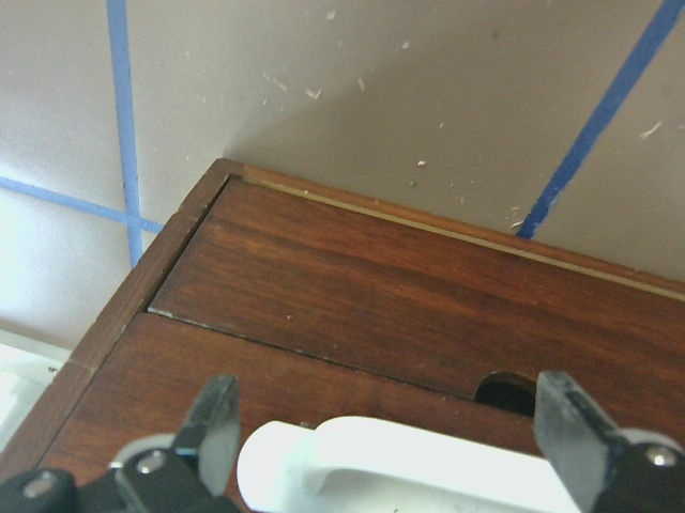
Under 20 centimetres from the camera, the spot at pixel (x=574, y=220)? no
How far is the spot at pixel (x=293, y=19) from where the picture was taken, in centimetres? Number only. 23.2
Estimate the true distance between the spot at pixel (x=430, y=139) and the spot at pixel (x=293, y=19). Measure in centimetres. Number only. 8.8
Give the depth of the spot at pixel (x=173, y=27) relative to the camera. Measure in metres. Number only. 0.245
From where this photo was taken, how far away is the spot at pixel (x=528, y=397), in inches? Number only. 8.7
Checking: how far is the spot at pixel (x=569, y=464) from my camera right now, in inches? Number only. 4.7
